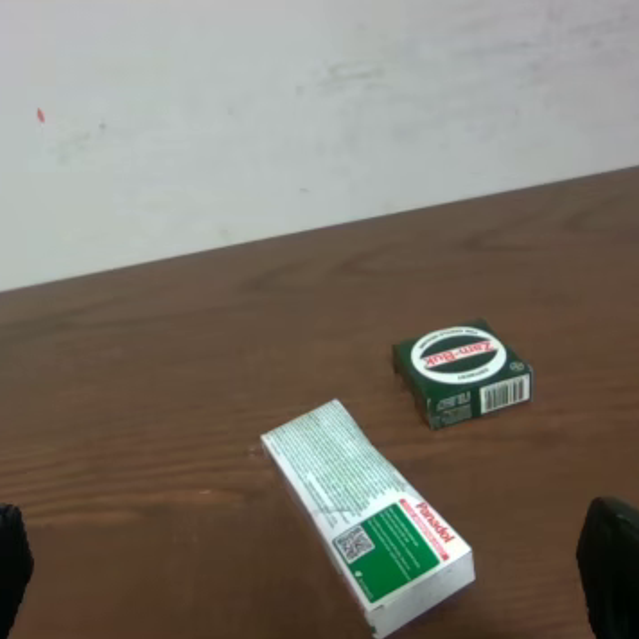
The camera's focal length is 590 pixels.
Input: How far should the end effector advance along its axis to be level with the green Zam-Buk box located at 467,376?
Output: About 0.218 metres.
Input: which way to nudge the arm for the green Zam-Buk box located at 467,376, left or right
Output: Right.
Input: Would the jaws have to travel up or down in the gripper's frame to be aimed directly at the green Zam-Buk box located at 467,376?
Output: Down.
